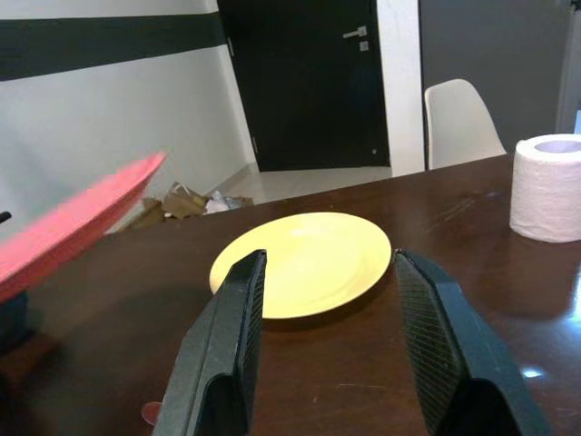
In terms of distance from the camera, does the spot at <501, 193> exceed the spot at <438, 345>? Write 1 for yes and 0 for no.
1
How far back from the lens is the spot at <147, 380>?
around 31.7 centimeters
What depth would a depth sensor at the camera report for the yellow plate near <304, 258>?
around 44.6 centimeters
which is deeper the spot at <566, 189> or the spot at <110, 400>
the spot at <566, 189>
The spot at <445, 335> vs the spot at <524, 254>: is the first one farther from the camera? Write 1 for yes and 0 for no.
0
